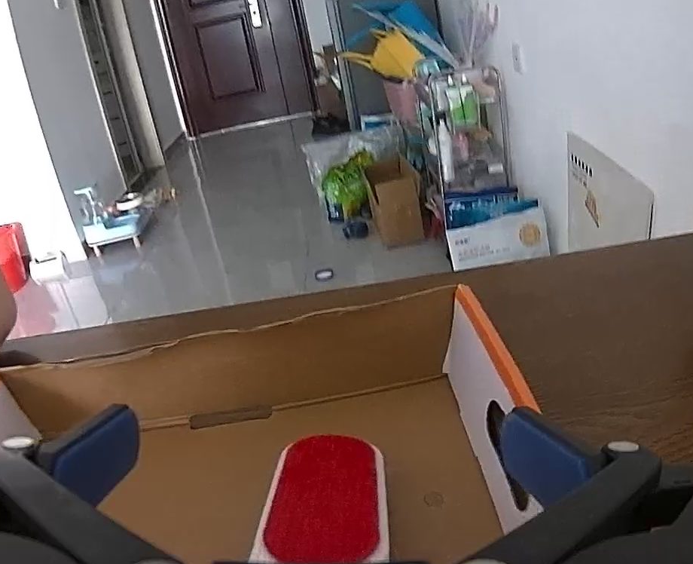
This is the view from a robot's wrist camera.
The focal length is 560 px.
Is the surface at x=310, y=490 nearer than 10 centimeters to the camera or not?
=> No
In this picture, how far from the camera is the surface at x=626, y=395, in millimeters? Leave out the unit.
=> 328
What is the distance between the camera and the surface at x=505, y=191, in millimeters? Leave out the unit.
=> 1850
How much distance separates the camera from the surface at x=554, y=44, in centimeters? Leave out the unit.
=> 128.6
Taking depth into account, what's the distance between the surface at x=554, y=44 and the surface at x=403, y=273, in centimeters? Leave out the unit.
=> 102.9
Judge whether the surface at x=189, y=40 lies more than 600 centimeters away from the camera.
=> No
